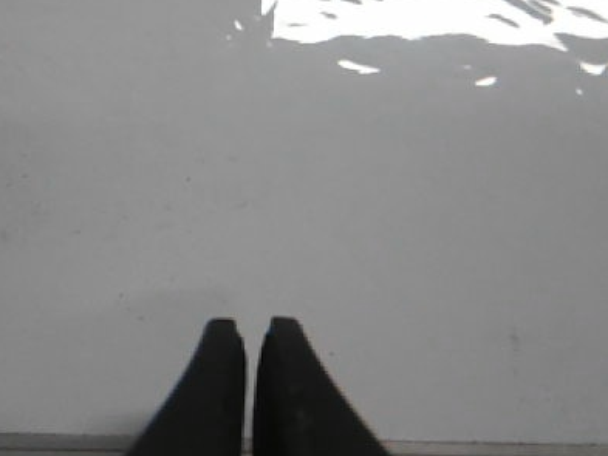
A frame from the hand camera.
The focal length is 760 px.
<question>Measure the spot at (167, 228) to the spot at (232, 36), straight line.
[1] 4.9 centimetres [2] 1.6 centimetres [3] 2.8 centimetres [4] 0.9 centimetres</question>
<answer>1</answer>
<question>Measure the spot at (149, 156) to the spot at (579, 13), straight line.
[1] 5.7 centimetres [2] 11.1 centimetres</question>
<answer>2</answer>
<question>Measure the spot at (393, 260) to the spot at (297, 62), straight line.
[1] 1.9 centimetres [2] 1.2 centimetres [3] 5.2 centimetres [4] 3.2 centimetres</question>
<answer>3</answer>
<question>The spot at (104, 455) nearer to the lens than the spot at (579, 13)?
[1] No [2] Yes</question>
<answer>2</answer>
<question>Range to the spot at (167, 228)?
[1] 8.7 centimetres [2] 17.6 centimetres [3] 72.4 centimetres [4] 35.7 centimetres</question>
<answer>2</answer>
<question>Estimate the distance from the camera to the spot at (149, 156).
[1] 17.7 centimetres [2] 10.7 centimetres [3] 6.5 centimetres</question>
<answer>1</answer>
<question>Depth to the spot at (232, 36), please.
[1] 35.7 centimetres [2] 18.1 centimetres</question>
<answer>2</answer>
